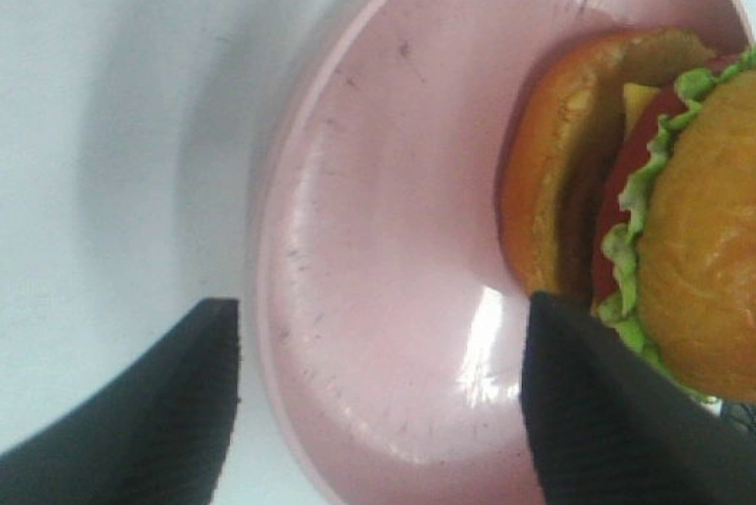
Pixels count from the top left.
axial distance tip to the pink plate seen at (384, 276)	9.1 cm
